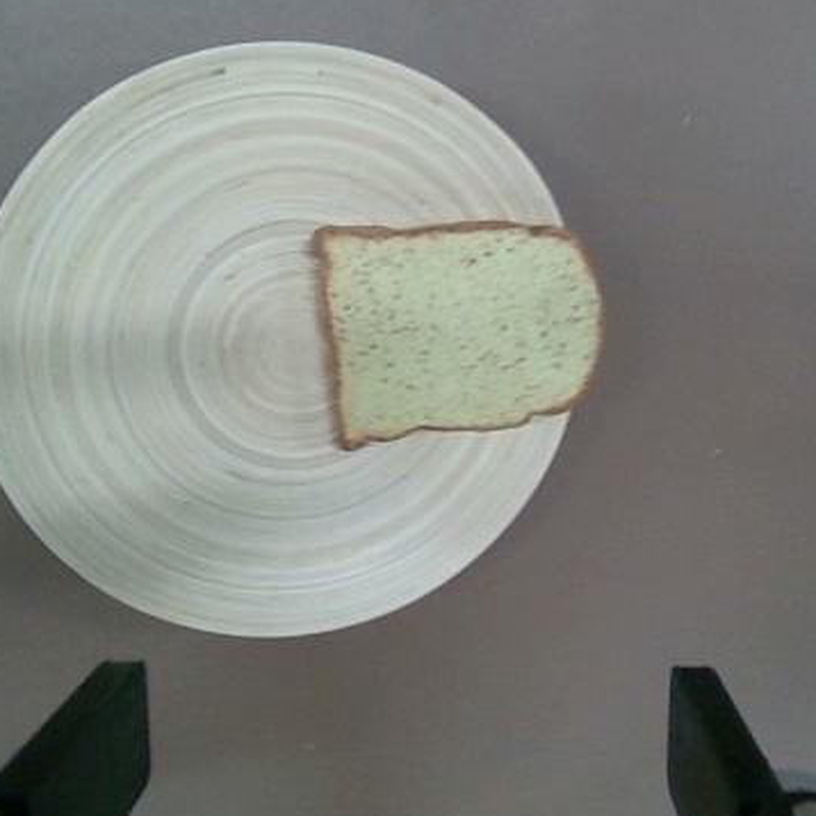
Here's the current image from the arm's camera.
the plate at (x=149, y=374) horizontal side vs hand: left
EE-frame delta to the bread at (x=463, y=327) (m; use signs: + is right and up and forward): [0.008, 0.048, 0.295]
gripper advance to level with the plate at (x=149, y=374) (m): 0.275
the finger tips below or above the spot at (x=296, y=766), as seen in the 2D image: above
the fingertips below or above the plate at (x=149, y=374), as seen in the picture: below
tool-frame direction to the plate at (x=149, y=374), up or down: up
